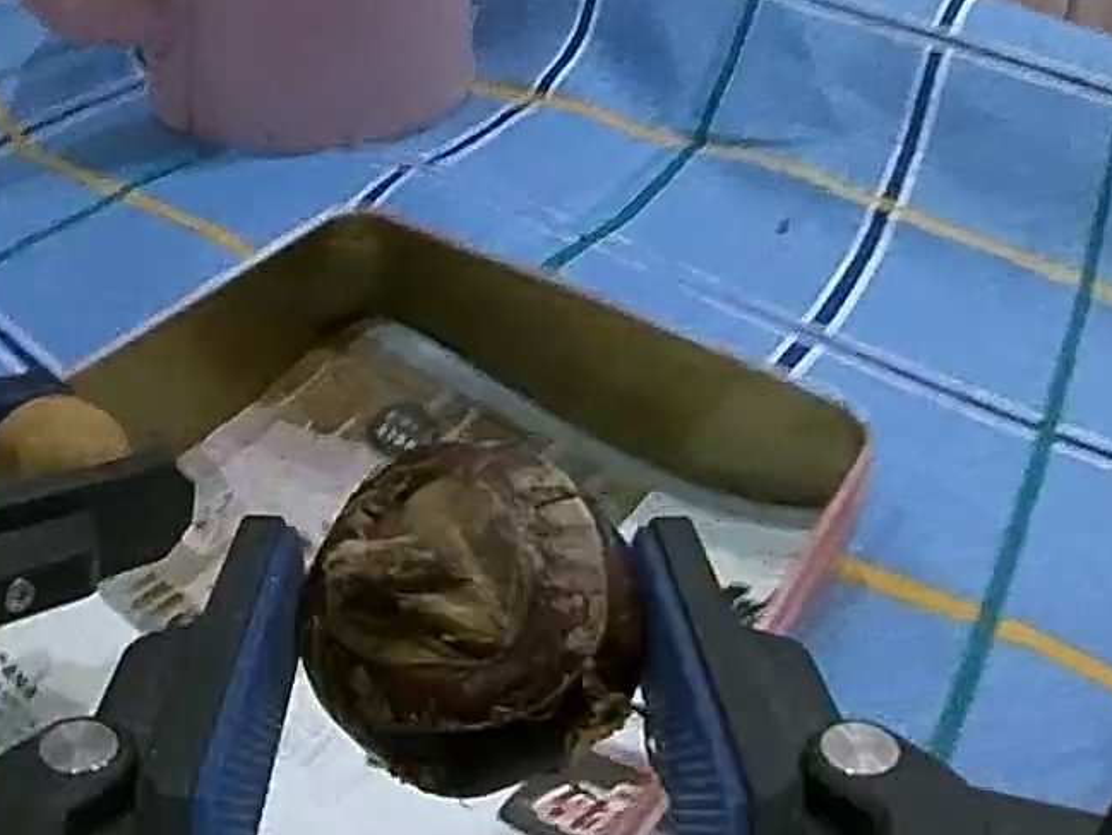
Any idea how wide the dark wrinkled brown fruit @ (468, 628) is?
3.6 centimetres
